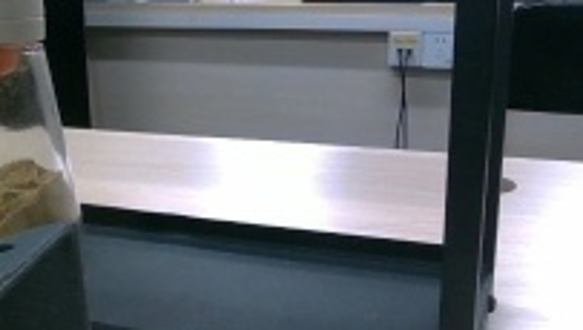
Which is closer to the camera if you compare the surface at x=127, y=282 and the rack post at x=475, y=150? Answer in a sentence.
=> Out of the surface at x=127, y=282 and the rack post at x=475, y=150, closest to the camera is the rack post at x=475, y=150.
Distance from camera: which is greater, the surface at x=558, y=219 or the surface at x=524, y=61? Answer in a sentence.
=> Of the pair the surface at x=558, y=219 and the surface at x=524, y=61, the one farther out is the surface at x=524, y=61.
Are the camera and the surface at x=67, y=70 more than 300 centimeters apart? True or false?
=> False.
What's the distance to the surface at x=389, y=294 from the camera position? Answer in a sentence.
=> The distance from the camera to the surface at x=389, y=294 comes out to 30.5 centimeters.
